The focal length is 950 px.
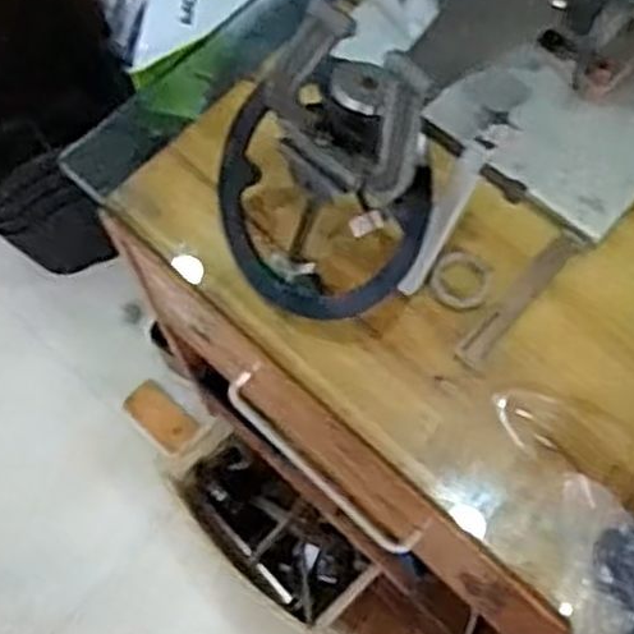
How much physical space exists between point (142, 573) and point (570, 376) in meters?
0.92

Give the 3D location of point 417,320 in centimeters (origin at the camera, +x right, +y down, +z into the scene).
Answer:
(7.5, 0.2, 70.5)

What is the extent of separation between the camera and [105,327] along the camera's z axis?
6.003 feet

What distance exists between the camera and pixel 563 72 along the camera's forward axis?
2.525ft

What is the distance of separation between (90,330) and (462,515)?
50.35 inches

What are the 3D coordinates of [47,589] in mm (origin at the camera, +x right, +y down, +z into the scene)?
(-399, 405, 1427)

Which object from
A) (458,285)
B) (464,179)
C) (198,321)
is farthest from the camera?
(198,321)

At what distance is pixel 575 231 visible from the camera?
0.71 m

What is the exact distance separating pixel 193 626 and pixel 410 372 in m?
0.86

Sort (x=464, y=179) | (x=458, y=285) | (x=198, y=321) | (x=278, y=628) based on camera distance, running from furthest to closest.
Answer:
(x=278, y=628)
(x=198, y=321)
(x=458, y=285)
(x=464, y=179)

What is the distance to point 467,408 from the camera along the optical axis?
2.213ft

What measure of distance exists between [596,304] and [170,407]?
1015mm

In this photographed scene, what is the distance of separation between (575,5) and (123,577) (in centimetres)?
105.5

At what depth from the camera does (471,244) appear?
727 millimetres

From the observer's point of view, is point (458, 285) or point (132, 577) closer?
point (458, 285)

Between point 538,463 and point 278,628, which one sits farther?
point 278,628

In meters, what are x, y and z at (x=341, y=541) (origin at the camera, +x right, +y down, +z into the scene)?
(0.031, 0.280, 1.191)

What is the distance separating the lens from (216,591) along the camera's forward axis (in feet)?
4.59

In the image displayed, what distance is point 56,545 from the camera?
4.715 feet

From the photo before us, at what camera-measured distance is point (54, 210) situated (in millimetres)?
1473

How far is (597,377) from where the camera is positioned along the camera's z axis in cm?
68.6

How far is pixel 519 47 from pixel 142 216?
1.097 ft

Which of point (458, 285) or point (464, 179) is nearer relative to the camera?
point (464, 179)
